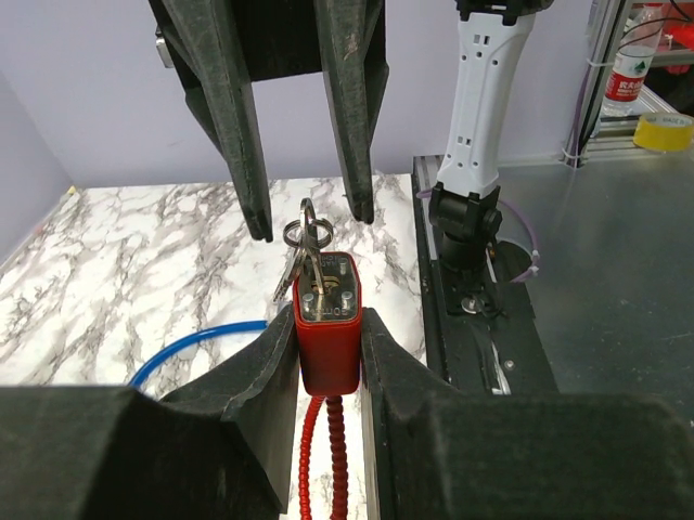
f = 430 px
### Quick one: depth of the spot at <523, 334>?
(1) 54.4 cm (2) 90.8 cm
1

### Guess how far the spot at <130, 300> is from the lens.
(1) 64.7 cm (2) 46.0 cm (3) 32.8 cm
1

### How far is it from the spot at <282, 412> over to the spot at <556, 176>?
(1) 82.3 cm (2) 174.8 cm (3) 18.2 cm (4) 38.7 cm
1

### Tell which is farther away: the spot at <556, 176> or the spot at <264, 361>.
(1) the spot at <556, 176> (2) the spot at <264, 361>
1

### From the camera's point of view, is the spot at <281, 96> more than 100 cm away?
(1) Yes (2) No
2

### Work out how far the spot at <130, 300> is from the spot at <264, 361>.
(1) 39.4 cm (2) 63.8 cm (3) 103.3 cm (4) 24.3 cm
2

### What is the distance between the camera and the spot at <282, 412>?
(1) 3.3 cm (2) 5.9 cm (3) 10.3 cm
3

